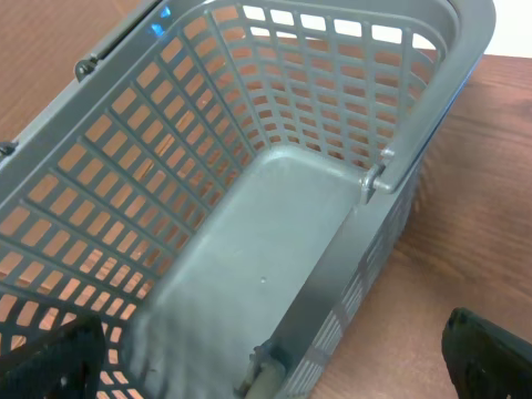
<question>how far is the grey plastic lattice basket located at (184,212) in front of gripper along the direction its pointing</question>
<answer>Close to 12.9 inches.</answer>
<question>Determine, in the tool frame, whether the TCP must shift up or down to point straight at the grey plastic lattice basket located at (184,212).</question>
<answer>Move down.</answer>
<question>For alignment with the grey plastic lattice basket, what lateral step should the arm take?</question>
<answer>Close to 4.3 inches left.</answer>
